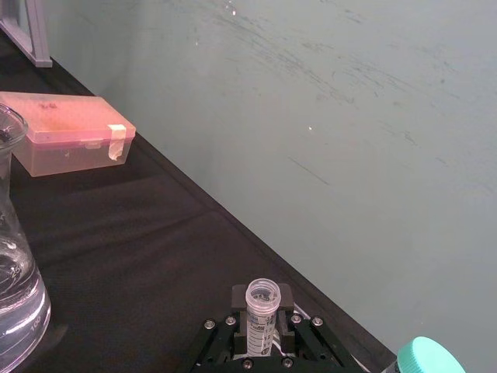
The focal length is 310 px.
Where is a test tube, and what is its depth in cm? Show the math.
Position in the image: (262, 295)
Opposite edges: (247, 317), (276, 317)
Size in pixels = 276 - 247 = 29 px
Physical size ≈ 1.3 cm
Depth = focal length · physical size / size in pixels = 310 · 1.3 / 29 = 13.9 cm
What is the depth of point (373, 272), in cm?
67.7
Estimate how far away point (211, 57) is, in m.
0.769
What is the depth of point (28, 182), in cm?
31.1
